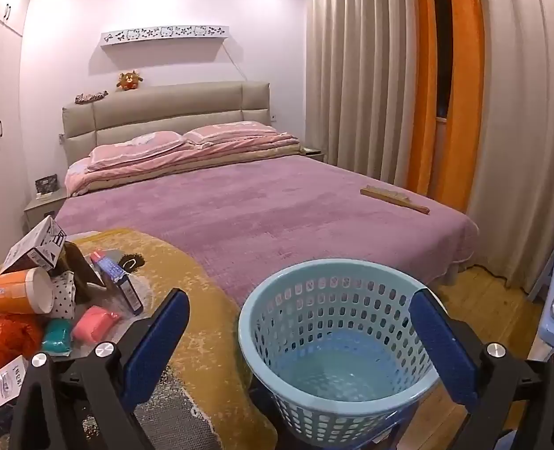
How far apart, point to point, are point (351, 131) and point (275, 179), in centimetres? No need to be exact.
Around 115 cm.

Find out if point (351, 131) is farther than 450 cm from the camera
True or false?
False.

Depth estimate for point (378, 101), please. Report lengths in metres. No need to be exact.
Around 1.86 m.

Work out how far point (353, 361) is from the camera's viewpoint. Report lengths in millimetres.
Around 464 mm.

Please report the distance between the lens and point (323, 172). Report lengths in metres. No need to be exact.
Around 1.59 m.

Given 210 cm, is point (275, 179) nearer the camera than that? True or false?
True.

